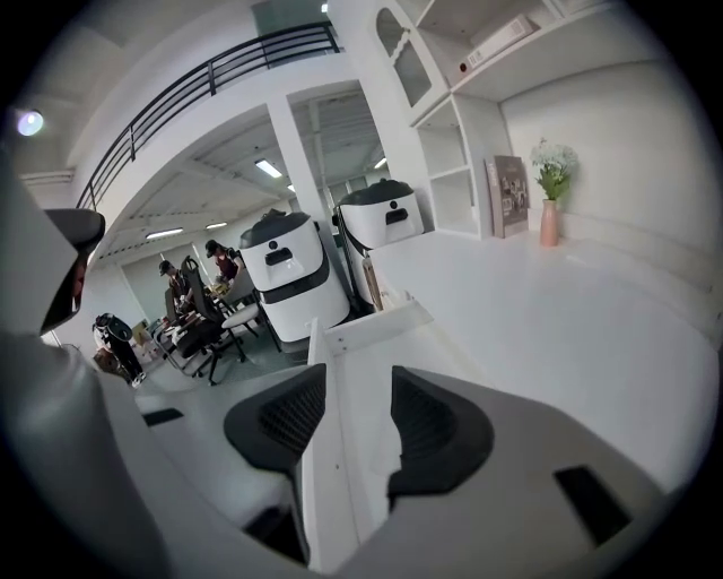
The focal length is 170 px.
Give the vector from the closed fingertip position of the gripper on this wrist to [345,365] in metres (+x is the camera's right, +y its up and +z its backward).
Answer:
(-0.029, -0.144, -0.281)

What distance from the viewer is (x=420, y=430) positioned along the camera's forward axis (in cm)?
6.8

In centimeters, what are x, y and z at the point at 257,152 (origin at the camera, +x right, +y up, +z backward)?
(-180.5, 230.8, -228.0)

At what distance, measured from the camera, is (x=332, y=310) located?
4.006 ft

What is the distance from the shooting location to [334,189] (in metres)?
4.452

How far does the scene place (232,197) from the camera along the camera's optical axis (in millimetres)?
3781

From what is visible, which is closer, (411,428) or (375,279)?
(411,428)

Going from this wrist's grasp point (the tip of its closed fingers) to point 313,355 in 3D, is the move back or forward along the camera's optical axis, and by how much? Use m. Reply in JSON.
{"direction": "forward", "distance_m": 0.187}

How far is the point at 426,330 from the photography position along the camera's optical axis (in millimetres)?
404

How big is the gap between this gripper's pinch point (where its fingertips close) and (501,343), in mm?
231

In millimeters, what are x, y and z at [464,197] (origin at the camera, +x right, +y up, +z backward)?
(532, 441, -737)

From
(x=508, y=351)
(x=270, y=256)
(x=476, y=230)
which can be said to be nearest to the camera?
(x=508, y=351)

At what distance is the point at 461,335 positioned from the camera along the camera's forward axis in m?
0.237

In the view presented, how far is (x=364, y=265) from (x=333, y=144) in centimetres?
390.1

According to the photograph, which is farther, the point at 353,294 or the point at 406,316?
the point at 353,294

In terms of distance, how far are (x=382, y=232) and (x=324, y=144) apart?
3.477 metres

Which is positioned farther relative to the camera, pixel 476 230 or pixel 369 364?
pixel 476 230

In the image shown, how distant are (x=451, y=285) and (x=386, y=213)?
32.37 inches

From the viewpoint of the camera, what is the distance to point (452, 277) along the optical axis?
396 millimetres

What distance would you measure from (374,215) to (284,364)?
140.7cm

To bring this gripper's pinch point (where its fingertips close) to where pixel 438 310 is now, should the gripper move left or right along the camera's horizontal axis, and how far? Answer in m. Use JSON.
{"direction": "right", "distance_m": 0.156}

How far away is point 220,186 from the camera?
281.4 centimetres

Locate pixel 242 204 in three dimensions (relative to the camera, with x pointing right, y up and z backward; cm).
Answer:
(-360.7, 244.4, -435.4)

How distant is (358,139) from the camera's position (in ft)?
10.928

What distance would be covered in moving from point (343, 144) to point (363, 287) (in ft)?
12.933

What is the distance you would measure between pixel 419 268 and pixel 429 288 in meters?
0.128

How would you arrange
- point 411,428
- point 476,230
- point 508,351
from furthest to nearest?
1. point 476,230
2. point 508,351
3. point 411,428
